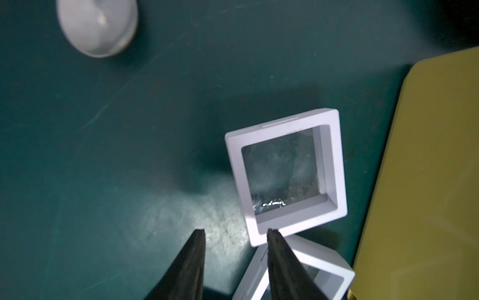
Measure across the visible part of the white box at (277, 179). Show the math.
Real span ≈ 6.7 cm
Edge pixels: (237, 189), (343, 163)
Span in pixels = √((343 - 237)² + (189 - 163)²) = 109 px
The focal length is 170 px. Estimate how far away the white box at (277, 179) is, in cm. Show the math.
Depth = focal length × real span / span in pixels = 170 × 6.7 / 109 = 10.4 cm
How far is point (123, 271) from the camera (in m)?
0.116
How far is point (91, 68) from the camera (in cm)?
9.1
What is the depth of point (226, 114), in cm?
10.6
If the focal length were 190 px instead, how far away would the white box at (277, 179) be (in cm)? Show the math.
Depth = focal length × real span / span in pixels = 190 × 6.7 / 109 = 11.7 cm
